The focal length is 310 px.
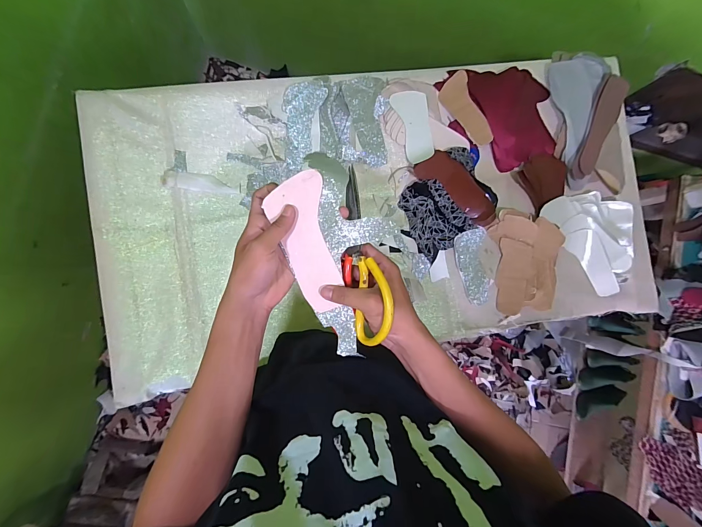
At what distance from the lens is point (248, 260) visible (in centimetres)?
32.8

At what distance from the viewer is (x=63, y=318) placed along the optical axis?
917 millimetres

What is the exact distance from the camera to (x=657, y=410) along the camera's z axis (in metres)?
0.88

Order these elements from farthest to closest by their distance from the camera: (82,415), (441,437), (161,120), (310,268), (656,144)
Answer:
(656,144) > (82,415) > (161,120) > (310,268) > (441,437)

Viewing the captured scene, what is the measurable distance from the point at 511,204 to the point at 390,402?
568mm

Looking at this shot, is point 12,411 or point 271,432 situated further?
point 12,411

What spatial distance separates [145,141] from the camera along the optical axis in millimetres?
619

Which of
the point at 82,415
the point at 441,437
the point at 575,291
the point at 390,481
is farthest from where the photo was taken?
the point at 82,415

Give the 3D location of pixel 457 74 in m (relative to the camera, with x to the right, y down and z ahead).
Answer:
(0.234, -0.417, 0.688)

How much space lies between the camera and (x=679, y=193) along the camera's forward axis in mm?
879

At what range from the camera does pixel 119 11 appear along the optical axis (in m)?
0.86

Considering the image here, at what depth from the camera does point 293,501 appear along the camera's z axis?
0.789 ft

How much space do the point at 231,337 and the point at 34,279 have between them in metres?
0.85

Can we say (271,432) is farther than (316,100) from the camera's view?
No

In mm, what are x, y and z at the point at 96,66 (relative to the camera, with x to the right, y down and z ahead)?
(-681, -526, 832)

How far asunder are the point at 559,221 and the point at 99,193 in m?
0.97

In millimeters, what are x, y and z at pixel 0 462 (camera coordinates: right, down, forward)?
(-921, 521, 815)

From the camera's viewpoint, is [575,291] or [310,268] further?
[575,291]

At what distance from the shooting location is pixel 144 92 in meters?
0.63

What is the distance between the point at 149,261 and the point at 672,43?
1548 mm

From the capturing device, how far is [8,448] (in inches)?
32.67

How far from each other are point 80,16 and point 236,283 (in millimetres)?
900

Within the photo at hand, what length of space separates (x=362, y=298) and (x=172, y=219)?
1.576 ft
